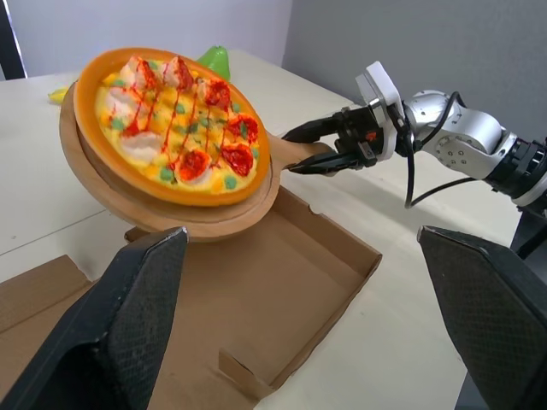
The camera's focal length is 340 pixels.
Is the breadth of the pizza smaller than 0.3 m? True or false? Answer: True.
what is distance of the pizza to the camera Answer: About 0.280 m.
